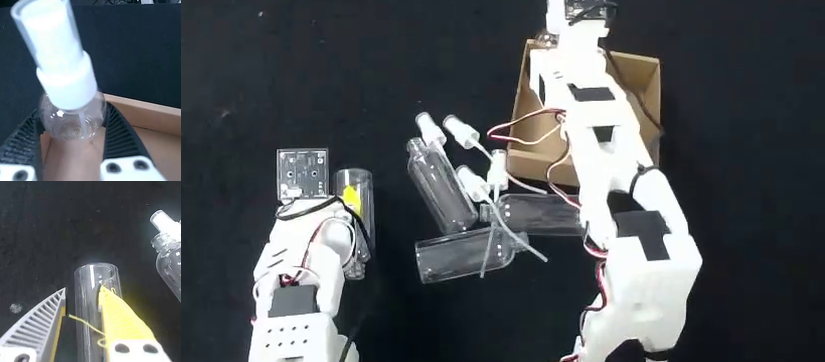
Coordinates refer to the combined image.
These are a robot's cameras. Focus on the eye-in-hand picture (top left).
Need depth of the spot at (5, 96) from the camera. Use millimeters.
I'd say 193 mm.
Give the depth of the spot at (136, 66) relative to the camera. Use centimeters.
Looks like 21.3 cm.
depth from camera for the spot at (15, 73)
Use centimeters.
It's about 20.4 cm away.
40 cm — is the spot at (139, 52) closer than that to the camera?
Yep.
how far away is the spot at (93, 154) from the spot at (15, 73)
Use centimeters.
Around 13.1 cm, point to point.
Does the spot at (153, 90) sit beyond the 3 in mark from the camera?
Yep.
